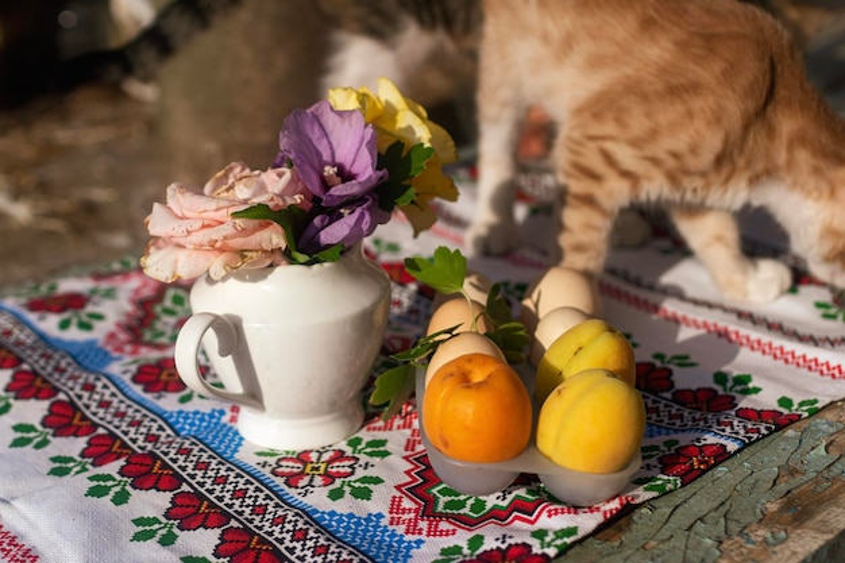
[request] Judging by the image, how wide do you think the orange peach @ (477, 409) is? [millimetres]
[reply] approx. 50 millimetres
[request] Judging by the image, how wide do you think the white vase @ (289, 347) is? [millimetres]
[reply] approx. 108 millimetres
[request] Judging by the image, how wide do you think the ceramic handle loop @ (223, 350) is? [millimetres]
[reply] approx. 32 millimetres
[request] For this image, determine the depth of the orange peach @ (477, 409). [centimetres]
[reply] approx. 64.9 centimetres
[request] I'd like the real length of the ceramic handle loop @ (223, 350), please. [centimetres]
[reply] approx. 4.7 centimetres
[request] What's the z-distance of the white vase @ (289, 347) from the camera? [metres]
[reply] approx. 0.705 metres
